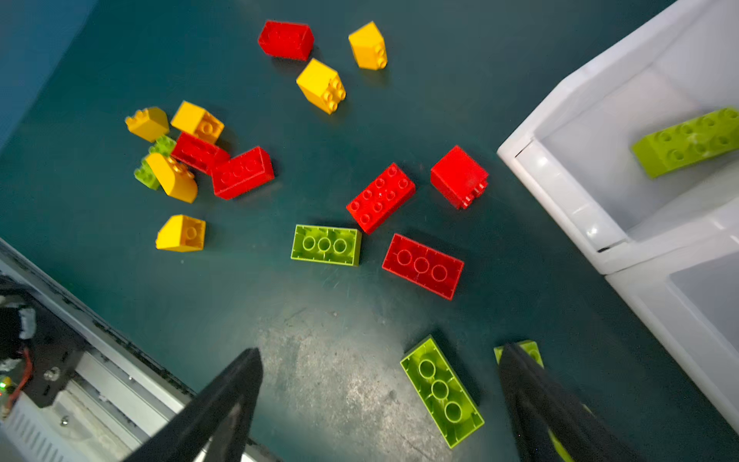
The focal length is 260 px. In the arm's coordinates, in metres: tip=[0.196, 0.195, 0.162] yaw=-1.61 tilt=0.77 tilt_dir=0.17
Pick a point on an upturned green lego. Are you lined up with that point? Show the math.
Upturned green lego: at (442, 390)
Going straight down, the gripper lands at: (402, 319)
Gap right in the image ≈ 0.031 m
Gap up in the image ≈ -0.048 m
Image right, in the arm's axes = (cos(yaw), sin(yaw)) = (cos(-1.61), sin(-1.61)) = (-0.039, -0.999)
Image up, in the arm's axes = (-sin(yaw), cos(yaw)) = (0.999, -0.039)
Move = gap right × image right + gap up × image up = 0.031 × (-0.039, -0.999) + (-0.048) × (0.999, -0.039) = (-0.049, -0.029) m
Target = tip + move = (0.196, 0.195) + (-0.049, -0.029) = (0.147, 0.166) m
Length of the move = √((-0.049)² + (-0.029)²) = 0.057 m
Lined up (within 0.02 m)? 0.057 ≥ 0.02, so no
